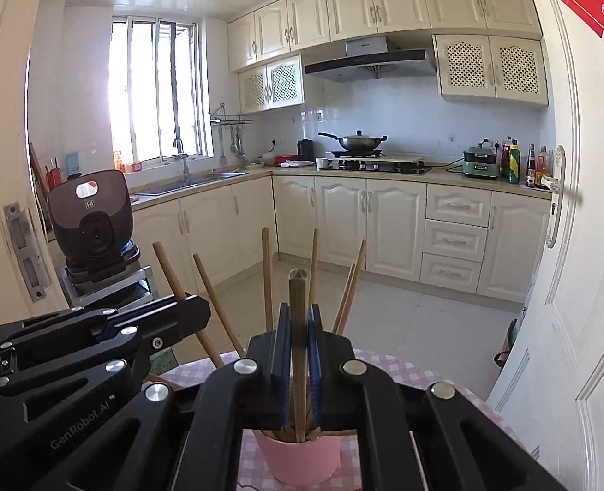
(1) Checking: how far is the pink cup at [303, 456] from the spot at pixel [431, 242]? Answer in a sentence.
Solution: I'd say 5.5 ft.
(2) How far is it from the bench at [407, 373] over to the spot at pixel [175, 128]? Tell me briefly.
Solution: Roughly 7.9 ft in a straight line.
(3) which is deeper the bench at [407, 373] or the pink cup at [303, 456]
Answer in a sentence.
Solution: That would be the bench.
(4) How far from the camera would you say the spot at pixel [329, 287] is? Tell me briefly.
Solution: Maybe 6.5 ft.
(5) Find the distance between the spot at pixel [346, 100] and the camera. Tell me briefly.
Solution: Around 7.1 ft.
